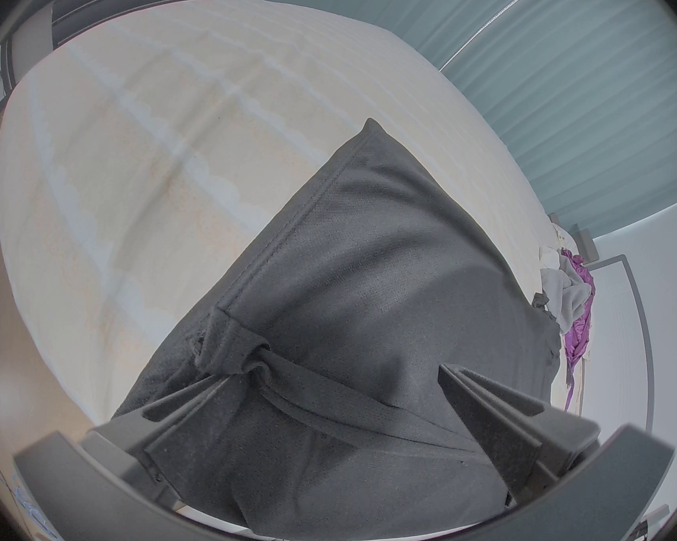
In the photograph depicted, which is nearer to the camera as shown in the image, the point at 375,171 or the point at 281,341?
the point at 281,341

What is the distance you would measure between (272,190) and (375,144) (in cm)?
12.2

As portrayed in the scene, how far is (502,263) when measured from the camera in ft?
0.772

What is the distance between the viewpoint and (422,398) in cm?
12.4

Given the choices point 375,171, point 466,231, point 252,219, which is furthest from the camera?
point 466,231

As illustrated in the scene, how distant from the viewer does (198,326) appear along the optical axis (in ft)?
0.276

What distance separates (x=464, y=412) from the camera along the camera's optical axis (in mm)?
65

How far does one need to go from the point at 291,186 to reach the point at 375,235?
0.068m

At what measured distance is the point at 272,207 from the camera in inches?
4.88

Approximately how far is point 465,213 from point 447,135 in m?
0.222

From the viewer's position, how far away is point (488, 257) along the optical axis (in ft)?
0.732

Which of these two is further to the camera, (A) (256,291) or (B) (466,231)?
(B) (466,231)

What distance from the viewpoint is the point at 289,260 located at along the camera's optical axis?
114 millimetres

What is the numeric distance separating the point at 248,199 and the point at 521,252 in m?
0.489

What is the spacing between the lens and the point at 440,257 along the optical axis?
17.5 cm

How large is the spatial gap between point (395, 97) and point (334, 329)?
36.3 centimetres

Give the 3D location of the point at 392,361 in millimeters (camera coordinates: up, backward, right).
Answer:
(-57, -121, 34)

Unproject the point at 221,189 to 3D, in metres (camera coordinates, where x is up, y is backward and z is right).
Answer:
(0.049, -0.111, -0.071)

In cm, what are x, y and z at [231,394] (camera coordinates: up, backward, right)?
(-5.2, -7.3, -4.6)

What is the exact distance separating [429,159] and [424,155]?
1.1 cm

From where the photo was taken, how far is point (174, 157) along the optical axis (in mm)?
100

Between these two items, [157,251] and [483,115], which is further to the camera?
[483,115]

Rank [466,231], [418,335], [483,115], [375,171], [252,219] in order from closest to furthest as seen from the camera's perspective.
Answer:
[252,219], [418,335], [375,171], [466,231], [483,115]
